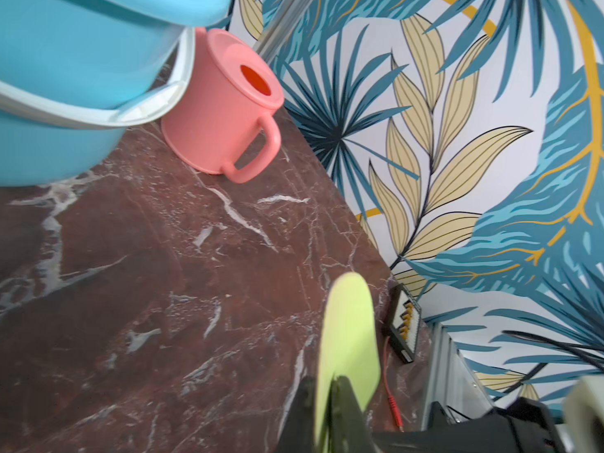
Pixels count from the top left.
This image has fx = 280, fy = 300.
**Question:** Depth reading at the spot at (x=307, y=344)?
**Answer:** 12.9 in

**Question:** As seen in the photo, which lies farther from the camera: the spot at (x=405, y=299) or the spot at (x=425, y=294)?
**Answer:** The spot at (x=425, y=294)

**Question:** what is distance between the spot at (x=52, y=410) and the spot at (x=315, y=302)
**Answer:** 10.3 in

